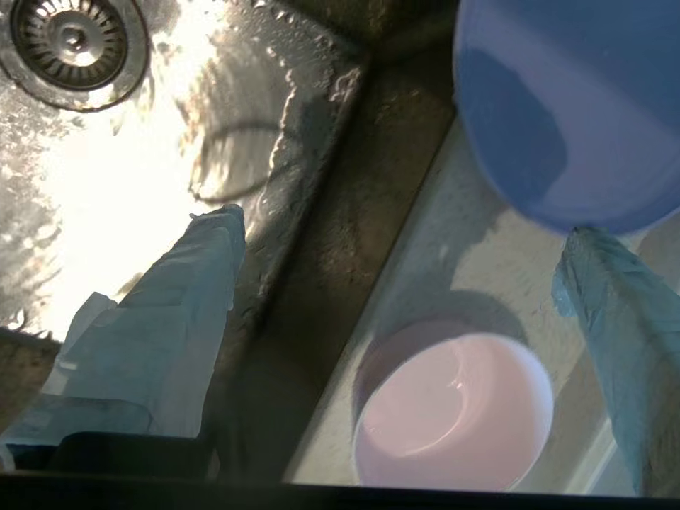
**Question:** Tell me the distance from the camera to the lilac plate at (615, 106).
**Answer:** approx. 25 cm

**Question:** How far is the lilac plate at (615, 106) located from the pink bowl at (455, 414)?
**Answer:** approx. 21 cm

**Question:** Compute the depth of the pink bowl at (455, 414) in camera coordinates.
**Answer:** approx. 31 cm

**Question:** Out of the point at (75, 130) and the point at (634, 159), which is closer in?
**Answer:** the point at (634, 159)

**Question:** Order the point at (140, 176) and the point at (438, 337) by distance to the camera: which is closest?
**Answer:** the point at (438, 337)

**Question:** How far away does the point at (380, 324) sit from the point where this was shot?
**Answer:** approx. 28 cm

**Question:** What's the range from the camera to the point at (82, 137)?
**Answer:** approx. 42 cm

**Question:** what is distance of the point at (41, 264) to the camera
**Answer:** approx. 43 cm

